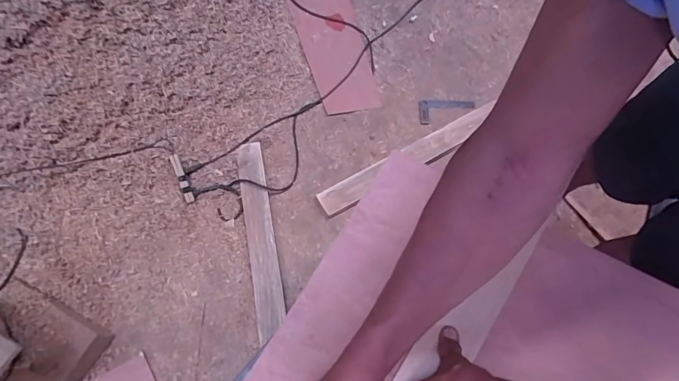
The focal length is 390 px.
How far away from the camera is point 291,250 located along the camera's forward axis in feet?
3.709

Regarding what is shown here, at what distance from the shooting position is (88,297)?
1009 millimetres

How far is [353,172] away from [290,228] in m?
0.271

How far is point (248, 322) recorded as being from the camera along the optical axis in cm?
105.6

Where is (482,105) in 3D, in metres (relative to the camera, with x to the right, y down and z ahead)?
(0.489, -0.292, 1.322)

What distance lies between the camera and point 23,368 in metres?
0.860

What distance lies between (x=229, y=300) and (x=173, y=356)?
0.190 meters

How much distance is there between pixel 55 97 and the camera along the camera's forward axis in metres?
0.968

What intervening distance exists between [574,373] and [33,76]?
1249 mm

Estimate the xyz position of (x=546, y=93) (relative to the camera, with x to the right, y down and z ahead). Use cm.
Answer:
(14.6, -6.8, 27.2)

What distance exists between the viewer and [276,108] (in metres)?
1.308

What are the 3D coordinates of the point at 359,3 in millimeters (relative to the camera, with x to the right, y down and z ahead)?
(75, -713, 1471)

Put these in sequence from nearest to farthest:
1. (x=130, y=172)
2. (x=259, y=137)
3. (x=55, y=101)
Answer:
(x=55, y=101), (x=130, y=172), (x=259, y=137)

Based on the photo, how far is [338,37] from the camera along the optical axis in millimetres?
1407

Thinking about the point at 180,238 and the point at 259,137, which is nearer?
the point at 180,238

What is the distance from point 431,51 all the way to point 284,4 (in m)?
0.564

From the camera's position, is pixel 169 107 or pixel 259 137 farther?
pixel 259 137

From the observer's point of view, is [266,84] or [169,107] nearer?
[169,107]

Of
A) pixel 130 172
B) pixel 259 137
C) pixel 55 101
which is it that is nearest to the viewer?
pixel 55 101

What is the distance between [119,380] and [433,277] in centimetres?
97.8

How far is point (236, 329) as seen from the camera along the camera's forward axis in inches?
41.22

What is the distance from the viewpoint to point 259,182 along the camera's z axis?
119.9cm

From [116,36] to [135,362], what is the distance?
855 mm
